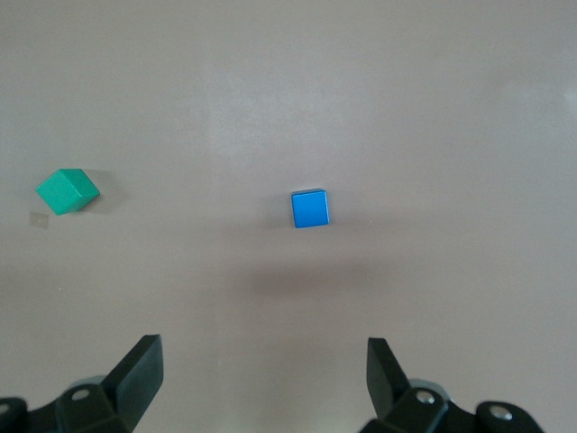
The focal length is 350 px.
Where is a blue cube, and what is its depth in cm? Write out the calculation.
Location: (309, 203)
Opposite edges: (308, 190), (312, 226)
Size in pixels = sqrt((312 - 308)^2 + (226 - 190)^2) = 36 px
True size ≈ 5.3 cm
Depth = focal length * true size / size in pixels = 350 * 5.3 / 36 = 51.5 cm
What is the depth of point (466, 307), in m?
0.581
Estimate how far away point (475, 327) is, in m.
0.587
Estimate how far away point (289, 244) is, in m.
0.561
